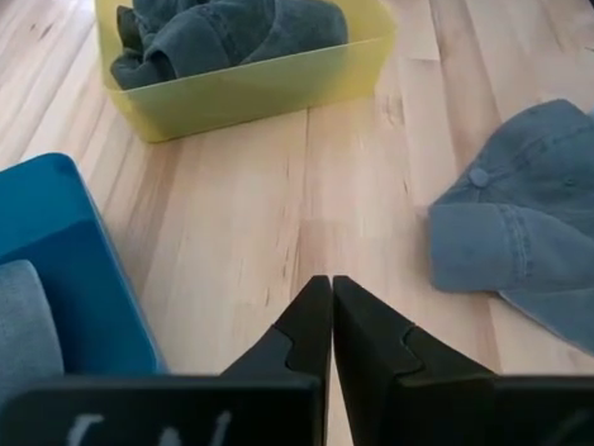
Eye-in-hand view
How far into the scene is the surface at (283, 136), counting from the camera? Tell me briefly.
About 15.1 inches from the camera.

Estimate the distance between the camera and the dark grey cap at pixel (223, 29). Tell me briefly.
It's about 13.0 inches away.

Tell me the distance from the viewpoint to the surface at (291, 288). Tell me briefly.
It's roughly 12.0 inches from the lens.

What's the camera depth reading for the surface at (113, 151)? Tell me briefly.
That's 14.6 inches.

